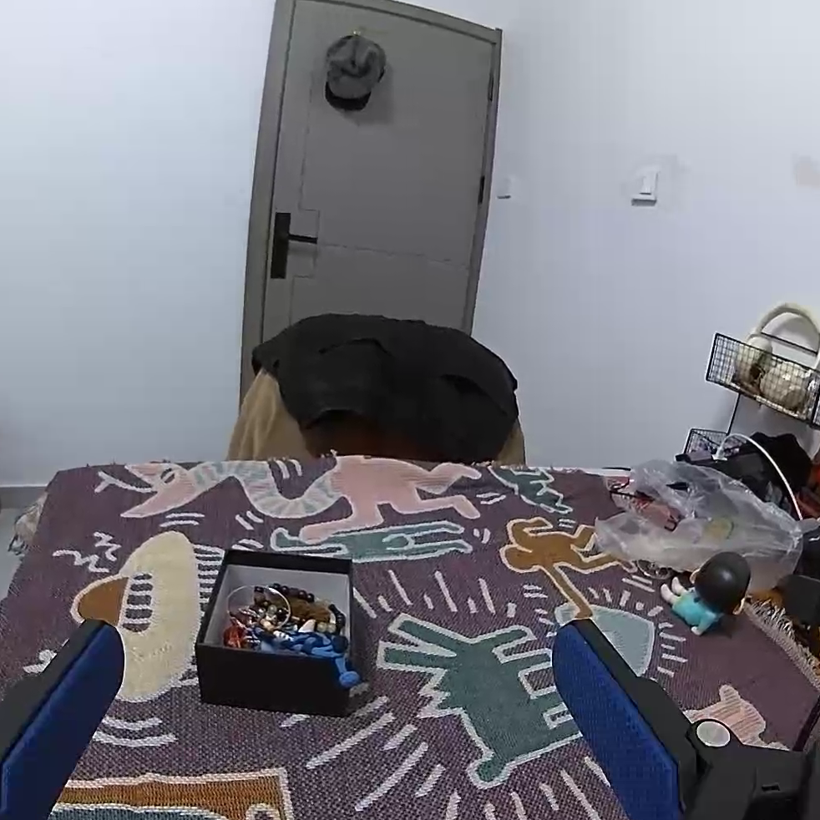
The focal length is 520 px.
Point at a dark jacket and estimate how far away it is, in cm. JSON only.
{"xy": [390, 386], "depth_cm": 90.0}
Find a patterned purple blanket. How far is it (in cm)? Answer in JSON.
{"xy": [415, 770], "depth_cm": 29.9}
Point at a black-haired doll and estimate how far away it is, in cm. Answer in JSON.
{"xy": [716, 590], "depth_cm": 40.4}
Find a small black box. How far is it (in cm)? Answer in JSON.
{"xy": [281, 649], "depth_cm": 34.3}
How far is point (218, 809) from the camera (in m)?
0.258
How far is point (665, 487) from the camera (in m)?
0.579
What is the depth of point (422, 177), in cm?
167.2
